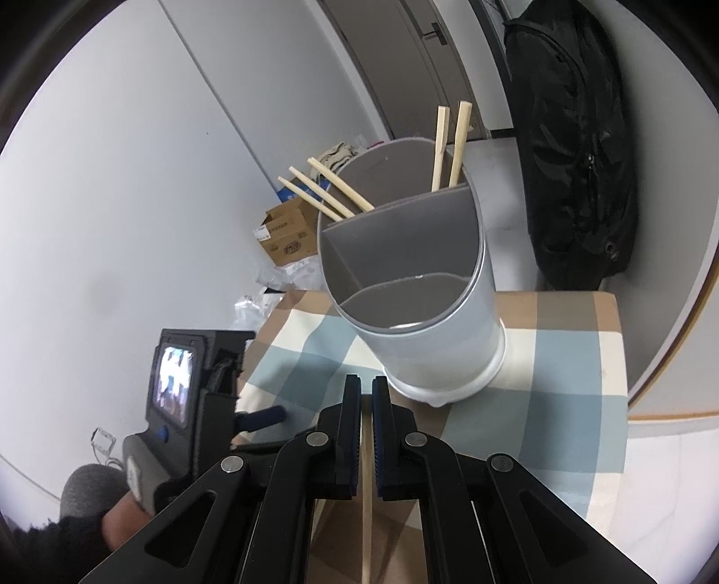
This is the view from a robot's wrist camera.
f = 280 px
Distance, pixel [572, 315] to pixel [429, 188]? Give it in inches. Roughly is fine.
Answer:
I'd say 7 inches.
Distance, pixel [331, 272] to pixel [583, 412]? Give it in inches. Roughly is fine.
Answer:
I'd say 8 inches.
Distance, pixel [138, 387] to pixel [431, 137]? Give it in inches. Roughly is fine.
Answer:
I'd say 102 inches.
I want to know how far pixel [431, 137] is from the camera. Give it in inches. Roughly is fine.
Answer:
The camera is 79 inches from pixel [431, 137].
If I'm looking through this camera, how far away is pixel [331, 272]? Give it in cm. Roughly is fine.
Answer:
19 centimetres from the camera.
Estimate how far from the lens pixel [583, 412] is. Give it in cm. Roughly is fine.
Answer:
Looks like 15 centimetres.
